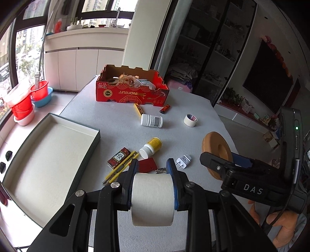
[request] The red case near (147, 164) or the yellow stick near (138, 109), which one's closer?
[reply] The red case
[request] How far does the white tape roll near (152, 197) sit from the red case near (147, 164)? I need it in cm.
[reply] 21.7 cm
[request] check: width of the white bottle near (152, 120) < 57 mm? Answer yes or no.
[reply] Yes
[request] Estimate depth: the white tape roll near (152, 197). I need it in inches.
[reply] 2.9 in
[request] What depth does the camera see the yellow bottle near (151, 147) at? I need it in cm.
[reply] 30.6 cm
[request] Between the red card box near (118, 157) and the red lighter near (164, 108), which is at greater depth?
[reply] The red lighter
